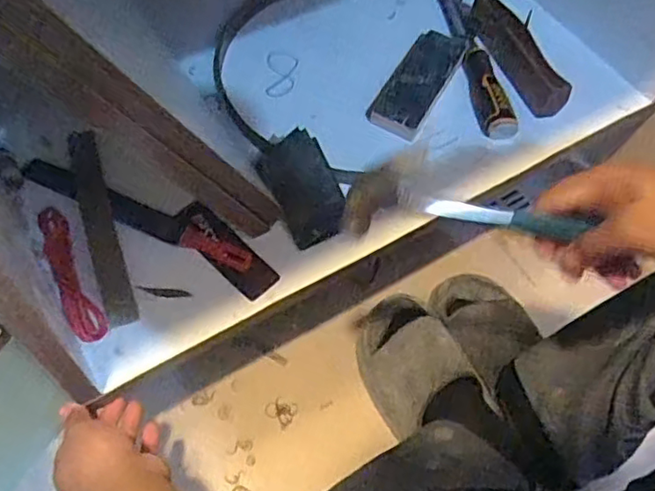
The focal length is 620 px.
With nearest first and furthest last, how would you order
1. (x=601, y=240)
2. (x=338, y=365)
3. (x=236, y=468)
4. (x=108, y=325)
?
1. (x=601, y=240)
2. (x=108, y=325)
3. (x=236, y=468)
4. (x=338, y=365)

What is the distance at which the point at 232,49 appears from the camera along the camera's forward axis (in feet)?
2.648

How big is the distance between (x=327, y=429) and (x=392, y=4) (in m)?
0.603

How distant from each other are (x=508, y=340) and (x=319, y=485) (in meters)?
0.275

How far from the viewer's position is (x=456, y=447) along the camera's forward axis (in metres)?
0.587

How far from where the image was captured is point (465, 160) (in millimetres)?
729

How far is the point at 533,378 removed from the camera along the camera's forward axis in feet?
2.134

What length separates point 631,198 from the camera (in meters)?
0.411

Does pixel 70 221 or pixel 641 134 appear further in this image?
pixel 641 134

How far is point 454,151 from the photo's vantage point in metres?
0.735

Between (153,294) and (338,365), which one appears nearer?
(153,294)

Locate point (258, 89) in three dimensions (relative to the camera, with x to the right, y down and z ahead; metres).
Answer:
(-0.089, -0.200, 0.790)

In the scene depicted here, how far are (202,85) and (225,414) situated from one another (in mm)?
397

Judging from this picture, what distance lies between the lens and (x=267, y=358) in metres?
0.769

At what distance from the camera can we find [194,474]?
2.256ft

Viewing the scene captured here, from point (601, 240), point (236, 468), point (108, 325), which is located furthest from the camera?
point (236, 468)

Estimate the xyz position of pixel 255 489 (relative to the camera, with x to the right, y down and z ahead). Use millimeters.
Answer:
(-80, 271, 686)

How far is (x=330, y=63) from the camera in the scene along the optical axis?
0.827 m

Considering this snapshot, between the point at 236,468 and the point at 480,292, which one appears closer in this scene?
the point at 236,468

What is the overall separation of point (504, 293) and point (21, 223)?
1.883ft

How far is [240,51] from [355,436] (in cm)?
50.5

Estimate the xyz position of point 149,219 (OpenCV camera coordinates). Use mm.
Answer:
(-187, -28, 652)

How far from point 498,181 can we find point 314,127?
0.239 meters
